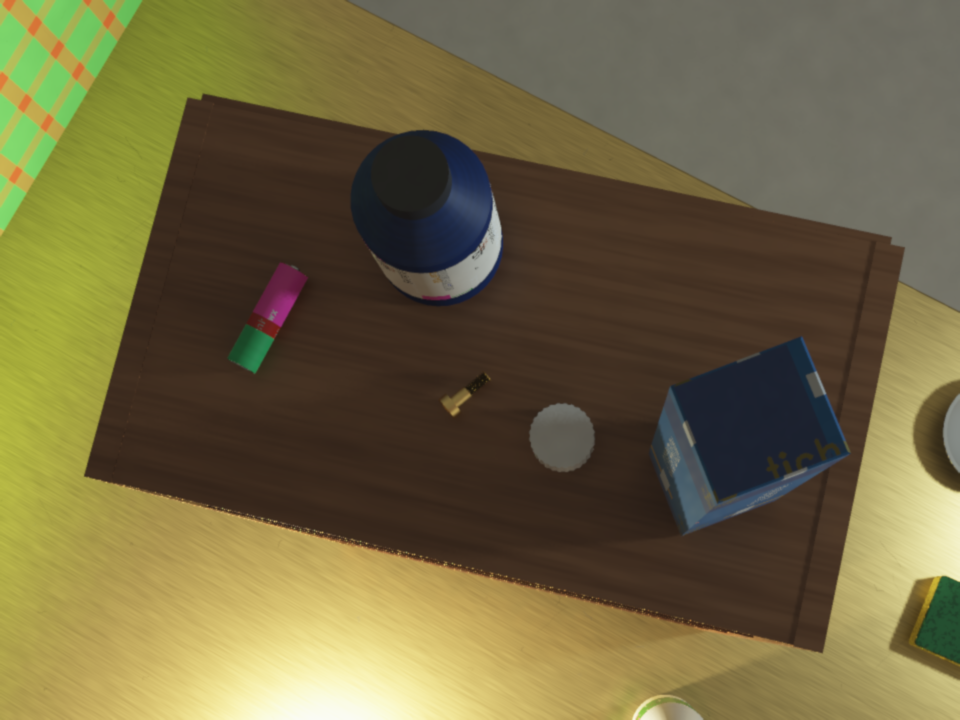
Measured from the camera, the farther of the box at (x=744, y=436) and the bolt at (x=462, y=395) is the bolt.
Measured from the camera, the cap at (x=562, y=437) is 66.8 cm away.
The depth of the surface at (x=714, y=255) is 69.6 cm.
Of the surface at (x=673, y=332) and the surface at (x=699, y=32), the one farther from the camera is the surface at (x=699, y=32).
Taking depth into account, the bolt at (x=462, y=395) and the box at (x=744, y=436) are 23.1 cm apart.
The surface at (x=759, y=204) is at a depth of 219.7 cm.
